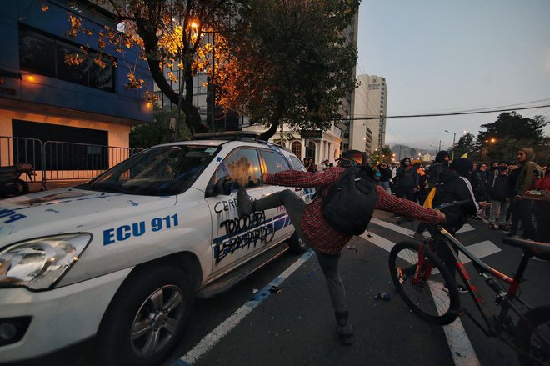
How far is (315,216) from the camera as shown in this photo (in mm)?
2553

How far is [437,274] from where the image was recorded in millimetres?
2908

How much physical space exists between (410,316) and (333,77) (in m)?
8.54

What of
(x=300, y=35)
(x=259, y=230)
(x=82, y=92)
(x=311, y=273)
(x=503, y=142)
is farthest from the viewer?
(x=503, y=142)

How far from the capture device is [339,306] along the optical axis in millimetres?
2570

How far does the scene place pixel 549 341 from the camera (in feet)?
6.20

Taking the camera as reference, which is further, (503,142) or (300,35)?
(503,142)

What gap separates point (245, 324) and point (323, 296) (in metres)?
1.12

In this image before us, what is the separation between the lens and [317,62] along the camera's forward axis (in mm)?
8742

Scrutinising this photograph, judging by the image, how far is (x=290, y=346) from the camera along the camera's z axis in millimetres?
2453

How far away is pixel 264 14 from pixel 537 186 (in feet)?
26.5

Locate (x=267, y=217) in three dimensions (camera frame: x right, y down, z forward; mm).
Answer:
(-92, 443, 3504)

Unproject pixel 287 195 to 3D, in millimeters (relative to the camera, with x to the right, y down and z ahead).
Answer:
(141, 137, 2955)

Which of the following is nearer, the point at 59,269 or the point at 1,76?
the point at 59,269

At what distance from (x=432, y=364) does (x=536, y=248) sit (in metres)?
1.25

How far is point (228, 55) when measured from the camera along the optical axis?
9.78 m

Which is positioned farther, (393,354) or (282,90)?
(282,90)

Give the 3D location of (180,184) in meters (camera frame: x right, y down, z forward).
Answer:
(-0.92, 0.02, 2.62)

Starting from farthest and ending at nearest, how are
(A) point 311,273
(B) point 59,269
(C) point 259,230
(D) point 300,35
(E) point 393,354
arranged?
(D) point 300,35, (A) point 311,273, (C) point 259,230, (E) point 393,354, (B) point 59,269

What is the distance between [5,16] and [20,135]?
14.9ft

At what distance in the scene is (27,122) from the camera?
463 inches

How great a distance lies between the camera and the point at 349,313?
3.06 m

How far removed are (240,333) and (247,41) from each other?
8.19 metres
